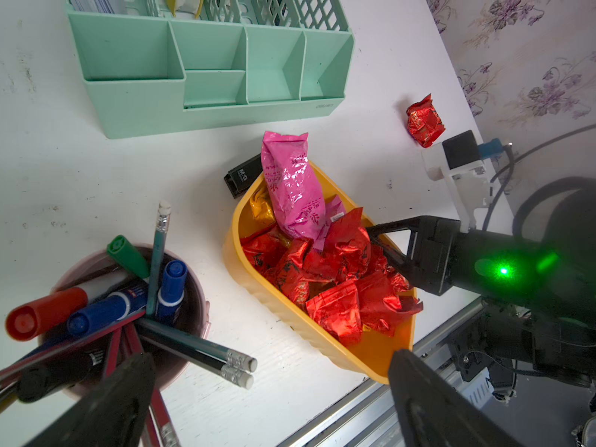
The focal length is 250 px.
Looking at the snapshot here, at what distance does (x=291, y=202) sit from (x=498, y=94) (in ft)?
2.28

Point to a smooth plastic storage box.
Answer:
(269, 304)

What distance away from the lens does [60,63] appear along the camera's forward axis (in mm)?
255

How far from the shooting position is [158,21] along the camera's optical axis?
227mm

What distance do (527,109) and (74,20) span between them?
841 millimetres

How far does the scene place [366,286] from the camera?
286 mm

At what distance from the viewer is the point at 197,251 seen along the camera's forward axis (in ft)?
0.94

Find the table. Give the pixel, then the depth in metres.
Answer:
(36, 174), 0.227 metres

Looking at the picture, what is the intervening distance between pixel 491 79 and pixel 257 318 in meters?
0.77

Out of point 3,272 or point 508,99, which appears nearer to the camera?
point 3,272

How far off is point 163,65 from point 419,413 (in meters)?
0.35

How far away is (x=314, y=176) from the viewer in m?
0.27

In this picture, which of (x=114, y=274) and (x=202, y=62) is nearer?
(x=114, y=274)

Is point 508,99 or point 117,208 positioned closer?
point 117,208

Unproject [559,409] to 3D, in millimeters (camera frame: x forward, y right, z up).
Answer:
(545, 506, -341)

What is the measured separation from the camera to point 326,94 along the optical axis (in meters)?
0.42

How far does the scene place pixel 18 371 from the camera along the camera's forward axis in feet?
0.35

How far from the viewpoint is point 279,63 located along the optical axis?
35.1 centimetres

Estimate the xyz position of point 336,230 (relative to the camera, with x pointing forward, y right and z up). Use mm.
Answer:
(273, 39, -7)
